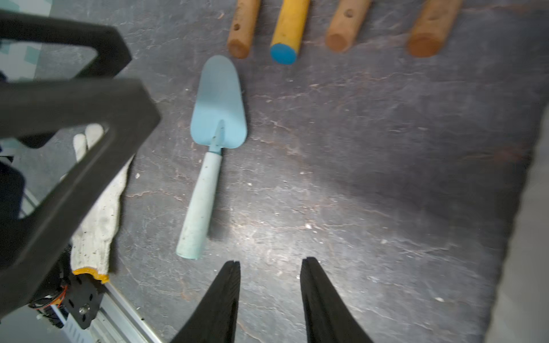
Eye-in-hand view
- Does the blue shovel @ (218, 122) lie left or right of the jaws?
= left
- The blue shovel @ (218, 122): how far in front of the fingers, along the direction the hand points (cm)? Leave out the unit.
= 15.1
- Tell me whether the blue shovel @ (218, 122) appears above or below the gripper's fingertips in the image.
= above
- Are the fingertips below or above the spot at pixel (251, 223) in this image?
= below
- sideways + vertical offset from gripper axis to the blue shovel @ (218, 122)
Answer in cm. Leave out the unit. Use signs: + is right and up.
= [-6.0, 3.3]
